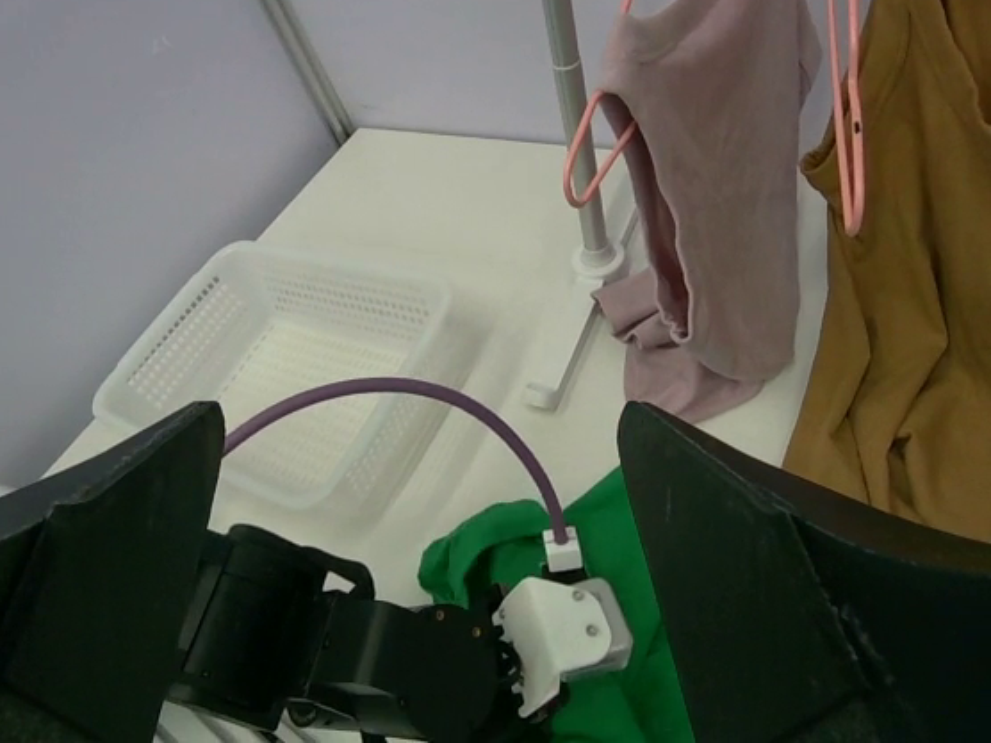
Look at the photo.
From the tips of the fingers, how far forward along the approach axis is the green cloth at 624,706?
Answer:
The green cloth at 624,706: 2.0 centimetres.
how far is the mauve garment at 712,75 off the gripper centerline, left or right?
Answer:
I'd say 18.7 centimetres right.
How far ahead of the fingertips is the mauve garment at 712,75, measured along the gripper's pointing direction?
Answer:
It's 32.9 centimetres.
